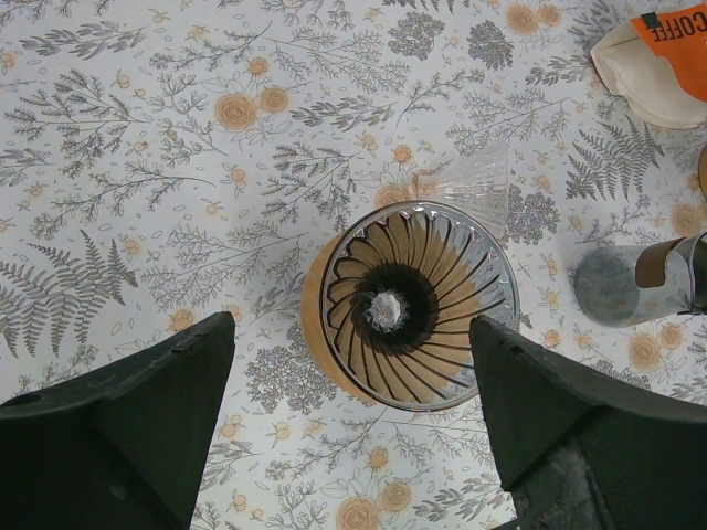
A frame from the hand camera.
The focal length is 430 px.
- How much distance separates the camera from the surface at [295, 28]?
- The camera is 17.8 in from the surface at [295, 28].
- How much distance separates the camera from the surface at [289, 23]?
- The camera is 17.8 in from the surface at [289, 23].
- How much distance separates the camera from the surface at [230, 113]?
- The camera is 16.7 in from the surface at [230, 113].
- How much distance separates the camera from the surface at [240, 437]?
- The camera is 15.1 in from the surface at [240, 437].
